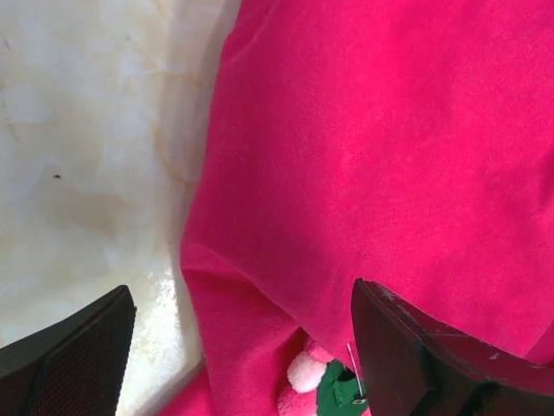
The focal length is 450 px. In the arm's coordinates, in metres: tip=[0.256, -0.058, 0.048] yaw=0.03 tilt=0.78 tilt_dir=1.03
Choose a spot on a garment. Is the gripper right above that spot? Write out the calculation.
Garment: at (421, 113)
Where the gripper would land: (230, 280)
Gap right in the image ≈ 0.067 m
Gap up in the image ≈ 0.059 m
Image right, in the arm's axes = (cos(yaw), sin(yaw)) = (cos(0.03), sin(0.03)) = (1.000, 0.030)
Image up, in the arm's axes = (-sin(yaw), cos(yaw)) = (-0.030, 1.000)
Move = gap right * image right + gap up * image up = 0.067 * (1.000, 0.030) + 0.059 * (-0.030, 1.000) = (0.065, 0.061) m
New position = tip + move = (0.256, -0.058) + (0.065, 0.061) = (0.321, 0.003) m
Distance to move = sqrt(0.065^2 + 0.061^2) = 0.089 m
Lined up (within 0.02 m)? 0.089 >= 0.02, so no
